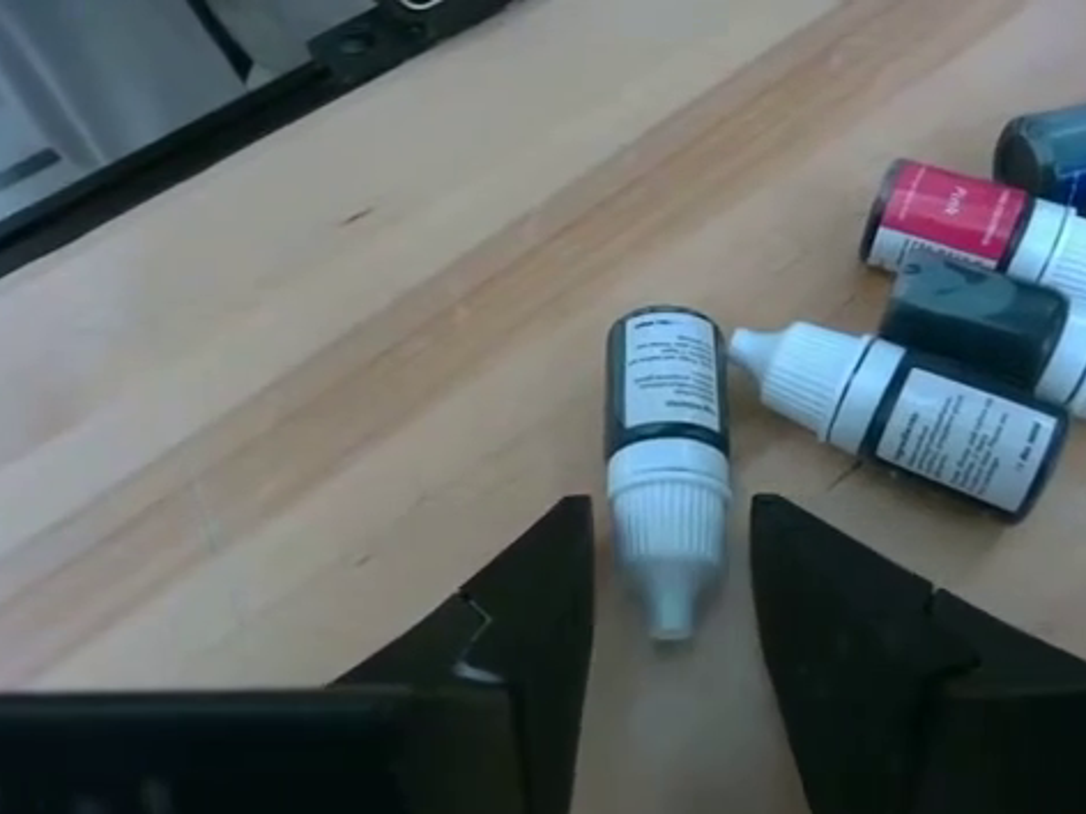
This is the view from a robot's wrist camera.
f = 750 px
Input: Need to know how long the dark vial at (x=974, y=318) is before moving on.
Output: 2.4 cm
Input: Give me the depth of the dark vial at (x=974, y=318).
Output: 10.7 cm
